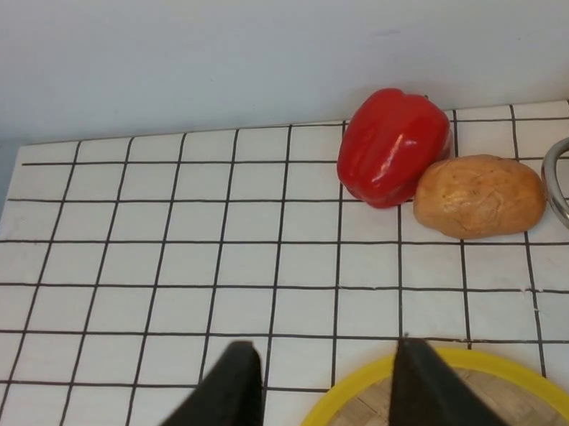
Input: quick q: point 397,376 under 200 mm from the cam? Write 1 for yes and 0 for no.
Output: 1
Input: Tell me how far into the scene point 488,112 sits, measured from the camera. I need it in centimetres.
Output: 56 cm
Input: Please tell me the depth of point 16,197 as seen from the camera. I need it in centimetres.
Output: 58 cm
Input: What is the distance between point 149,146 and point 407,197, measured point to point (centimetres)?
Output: 24 cm
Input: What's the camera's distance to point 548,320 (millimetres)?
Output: 454 mm
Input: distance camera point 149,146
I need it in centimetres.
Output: 59 cm
